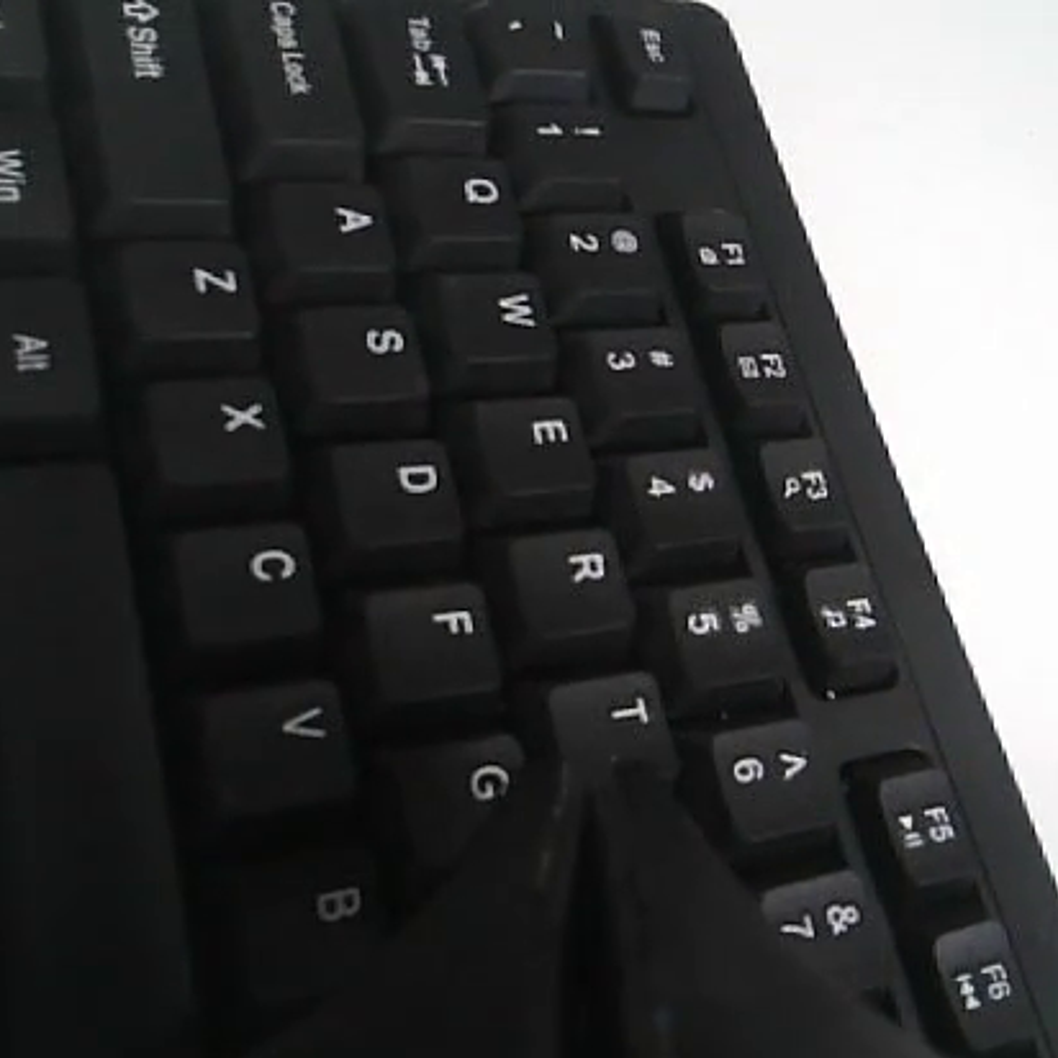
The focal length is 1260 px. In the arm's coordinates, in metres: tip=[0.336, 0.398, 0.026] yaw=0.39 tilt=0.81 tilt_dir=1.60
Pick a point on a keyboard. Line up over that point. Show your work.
Keyboard: at (322, 417)
Where the gripper would land: (527, 935)
Gap right in the image ≈ -0.027 m
Gap up in the image ≈ 0.059 m
Image right, in the arm's axes = (cos(yaw), sin(yaw)) = (cos(0.39), sin(0.39)) = (0.925, 0.380)
Image up, in the arm's axes = (-sin(yaw), cos(yaw)) = (-0.380, 0.925)
Move = gap right · image right + gap up · image up = -0.027 · (0.925, 0.380) + 0.059 · (-0.380, 0.925) = (-0.047, 0.044) m
Goal = tip + move = (0.336, 0.398) + (-0.047, 0.044) = (0.289, 0.442) m
Length of the move = √((-0.047)² + 0.044²) = 0.064 m
Already lined up (within 0.02 m)? 0.064 ≥ 0.02, so no
